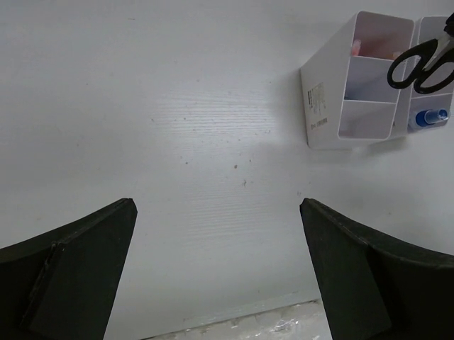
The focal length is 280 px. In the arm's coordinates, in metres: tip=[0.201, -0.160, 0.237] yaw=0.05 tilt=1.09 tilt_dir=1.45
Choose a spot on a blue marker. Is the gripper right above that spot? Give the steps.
Blue marker: pixel (426, 118)
Going straight down, the gripper lands at: (173, 215)
Gap right in the image ≈ 0.340 m
Gap up in the image ≈ 0.131 m
Image right, in the arm's axes = (cos(yaw), sin(yaw)) = (cos(0.05), sin(0.05)) = (0.999, 0.050)
Image up, in the arm's axes = (-sin(yaw), cos(yaw)) = (-0.050, 0.999)
Move = gap right × image right + gap up × image up = 0.340 × (0.999, 0.050) + 0.131 × (-0.050, 0.999) = (0.333, 0.148) m
Target = tip + move = (0.201, -0.160) + (0.333, 0.148) = (0.534, -0.012) m
Length of the move = √(0.333² + 0.148²) = 0.364 m
Lined up (within 0.02 m)? 0.364 ≥ 0.02, so no
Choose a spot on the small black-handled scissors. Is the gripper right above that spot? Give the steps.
Small black-handled scissors: pixel (440, 47)
Going straight down, the gripper lands at: (173, 215)
Gap right in the image ≈ 0.231 m
Gap up in the image ≈ 0.155 m
Image right, in the arm's axes = (cos(yaw), sin(yaw)) = (cos(0.05), sin(0.05)) = (0.999, 0.050)
Image up, in the arm's axes = (-sin(yaw), cos(yaw)) = (-0.050, 0.999)
Move = gap right × image right + gap up × image up = 0.231 × (0.999, 0.050) + 0.155 × (-0.050, 0.999) = (0.223, 0.166) m
Target = tip + move = (0.201, -0.160) + (0.223, 0.166) = (0.424, 0.006) m
Length of the move = √(0.223² + 0.166²) = 0.278 m
Lined up (within 0.02 m)? 0.278 ≥ 0.02, so no
